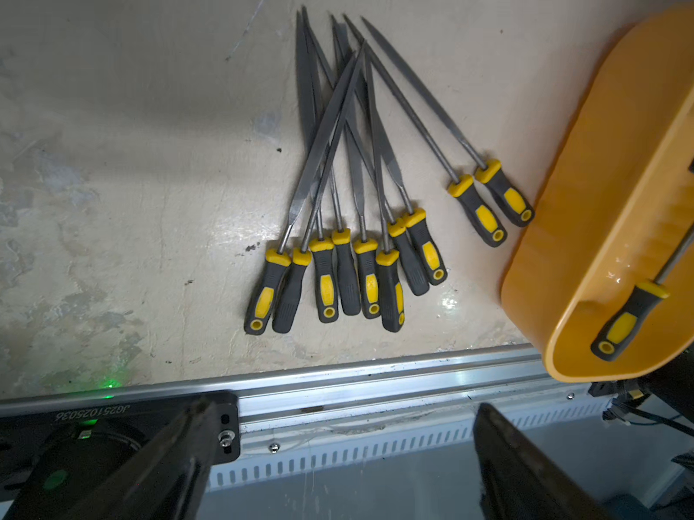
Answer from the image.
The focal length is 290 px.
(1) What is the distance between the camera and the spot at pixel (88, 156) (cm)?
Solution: Roughly 14.9 centimeters from the viewpoint.
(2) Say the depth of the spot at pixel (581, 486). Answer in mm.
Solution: It's roughly 488 millimeters from the lens.
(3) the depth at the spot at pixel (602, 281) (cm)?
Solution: Roughly 28.4 centimeters.
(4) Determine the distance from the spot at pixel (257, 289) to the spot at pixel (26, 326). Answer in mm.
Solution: Around 139 millimeters.
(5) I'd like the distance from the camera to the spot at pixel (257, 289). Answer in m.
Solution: Depth: 0.196 meters.
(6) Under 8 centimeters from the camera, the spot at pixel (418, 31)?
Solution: no
